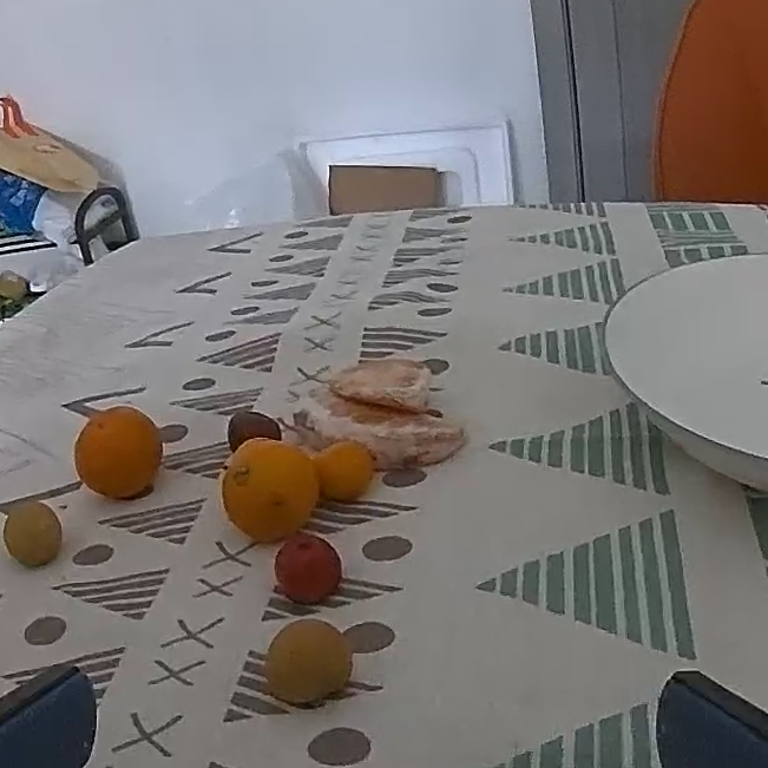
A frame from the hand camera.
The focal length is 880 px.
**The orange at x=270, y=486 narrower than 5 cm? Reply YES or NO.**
YES

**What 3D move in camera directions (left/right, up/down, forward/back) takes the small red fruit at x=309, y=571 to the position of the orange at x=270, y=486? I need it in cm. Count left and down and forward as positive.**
1.6, -2.9, 2.5

